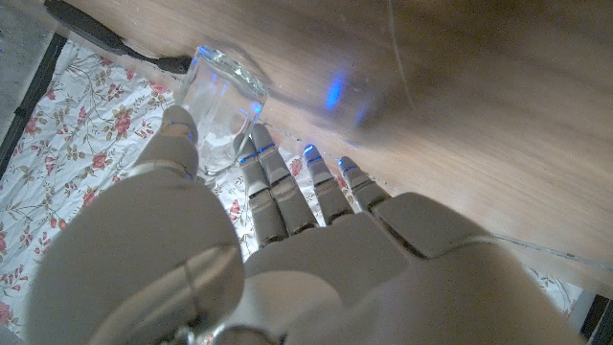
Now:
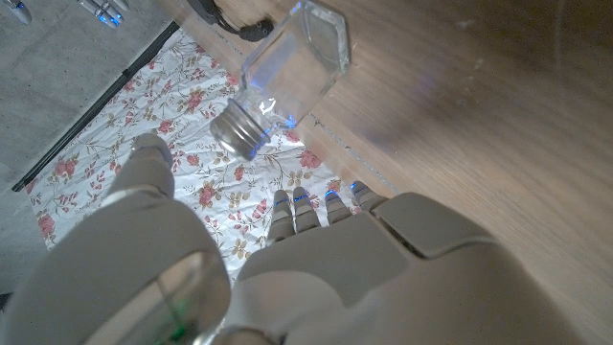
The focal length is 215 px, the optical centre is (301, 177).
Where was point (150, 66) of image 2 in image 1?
[50, 96]
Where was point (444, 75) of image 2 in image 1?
[356, 110]
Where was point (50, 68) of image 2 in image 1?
out of view
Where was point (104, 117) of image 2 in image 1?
[16, 172]
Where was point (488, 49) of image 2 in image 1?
[378, 102]
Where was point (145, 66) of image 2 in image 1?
[42, 98]
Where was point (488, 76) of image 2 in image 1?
[384, 114]
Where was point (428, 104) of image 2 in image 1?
[352, 123]
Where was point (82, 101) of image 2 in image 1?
out of view
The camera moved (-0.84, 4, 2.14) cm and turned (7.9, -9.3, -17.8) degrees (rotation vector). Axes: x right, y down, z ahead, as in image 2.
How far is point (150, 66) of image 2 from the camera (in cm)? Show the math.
In image 1: (50, 96)
Lens distortion: small, but non-square pixels can throw off triangulation
Depth ≈ 81.2 cm
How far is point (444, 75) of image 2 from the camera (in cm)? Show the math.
In image 1: (356, 110)
Lens distortion: small, but non-square pixels can throw off triangulation
Depth ≈ 10.2 cm
